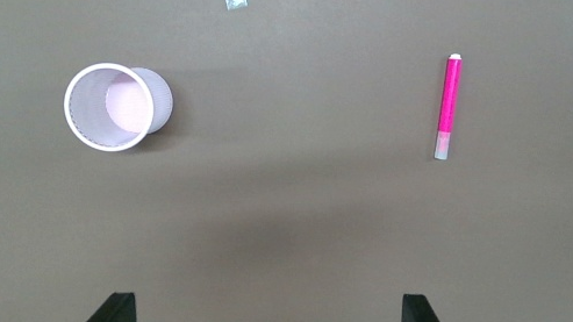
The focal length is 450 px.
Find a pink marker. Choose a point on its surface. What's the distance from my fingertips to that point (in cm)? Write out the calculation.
Where the fingertips would meet: at (270, 304), depth ≈ 16.4 cm
Pink marker: at (453, 68), depth ≈ 54.7 cm
Ahead = object depth - fingertip depth = 54.7 - 16.4 = 38.3 cm
Right of the fingertips ≈ 19.9 cm
Down from the fingertips ≈ -14.3 cm
Distance = sqrt(ahead^2 + right^2 + down^2) = sqrt(38.3^2 + 19.9^2 + (-14.3)^2) = 45.5 cm
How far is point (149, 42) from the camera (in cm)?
53.9
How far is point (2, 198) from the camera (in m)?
0.565
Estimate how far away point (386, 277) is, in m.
0.599
